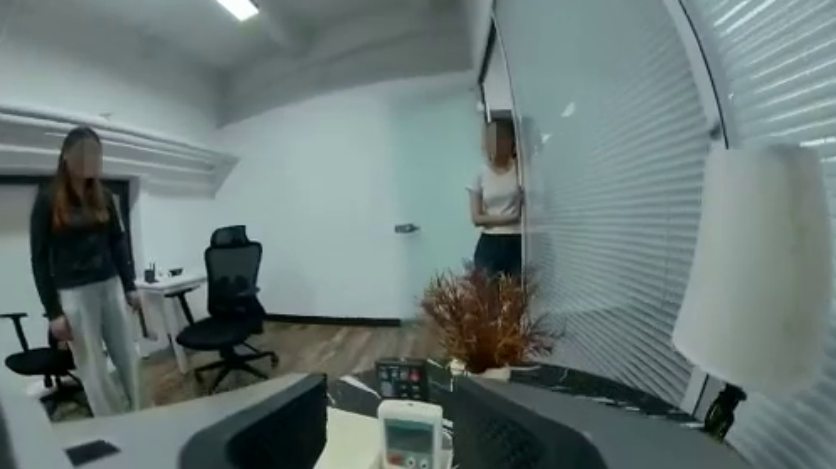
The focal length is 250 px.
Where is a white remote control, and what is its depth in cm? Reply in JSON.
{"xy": [411, 441], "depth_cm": 20.4}
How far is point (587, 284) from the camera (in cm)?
68.3
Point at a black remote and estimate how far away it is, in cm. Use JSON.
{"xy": [399, 377], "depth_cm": 22.4}
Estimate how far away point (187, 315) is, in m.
1.618
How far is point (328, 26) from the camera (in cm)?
235.4
